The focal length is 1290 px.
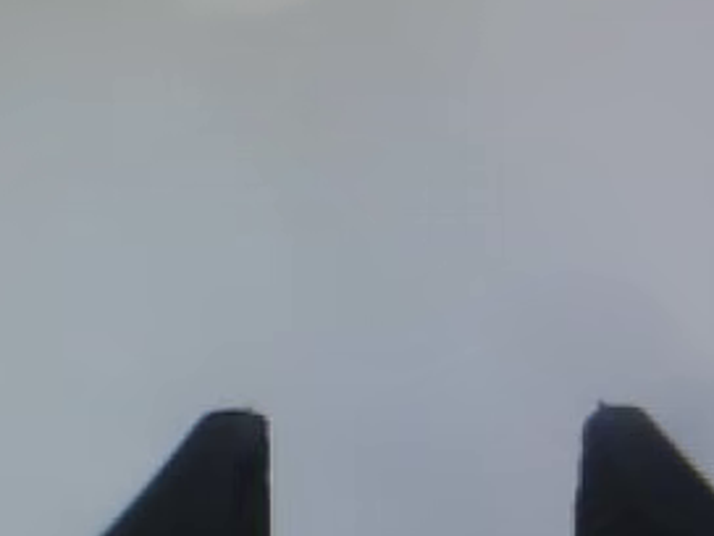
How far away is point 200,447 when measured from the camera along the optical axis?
0.108 m

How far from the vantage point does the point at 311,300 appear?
382 mm

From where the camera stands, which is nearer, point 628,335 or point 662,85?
point 628,335

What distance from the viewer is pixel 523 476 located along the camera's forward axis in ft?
1.144

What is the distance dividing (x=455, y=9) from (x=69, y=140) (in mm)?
139

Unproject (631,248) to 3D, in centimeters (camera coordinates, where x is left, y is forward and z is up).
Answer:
(-8.2, 38.6, 0.6)

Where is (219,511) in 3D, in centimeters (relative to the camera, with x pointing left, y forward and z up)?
(1.0, 9.8, -1.8)

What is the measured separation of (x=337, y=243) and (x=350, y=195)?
1.8cm

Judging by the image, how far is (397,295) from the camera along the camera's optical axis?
0.381m

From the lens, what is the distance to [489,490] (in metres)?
0.347

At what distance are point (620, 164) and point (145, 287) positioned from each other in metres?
0.152

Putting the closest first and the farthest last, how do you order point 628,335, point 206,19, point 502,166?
point 628,335, point 502,166, point 206,19

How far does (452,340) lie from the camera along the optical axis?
37.2cm

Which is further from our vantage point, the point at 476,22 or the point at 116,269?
the point at 476,22

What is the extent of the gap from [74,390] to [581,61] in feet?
0.637

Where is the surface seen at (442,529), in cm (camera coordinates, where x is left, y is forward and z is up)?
(-2.2, 34.2, -6.7)

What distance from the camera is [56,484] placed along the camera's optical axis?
13.96 inches

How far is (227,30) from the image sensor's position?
1.455 ft

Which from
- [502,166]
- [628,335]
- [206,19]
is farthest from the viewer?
[206,19]

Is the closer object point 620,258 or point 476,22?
point 620,258

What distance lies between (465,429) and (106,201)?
0.443 ft

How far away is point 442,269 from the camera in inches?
15.15
